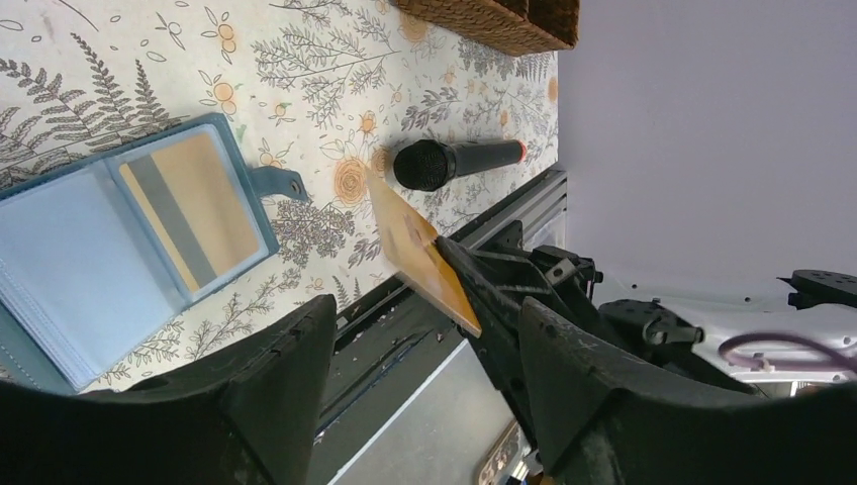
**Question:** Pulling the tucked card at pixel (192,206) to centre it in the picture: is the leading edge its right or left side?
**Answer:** right

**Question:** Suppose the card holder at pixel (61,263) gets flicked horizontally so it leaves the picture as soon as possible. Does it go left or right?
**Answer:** left

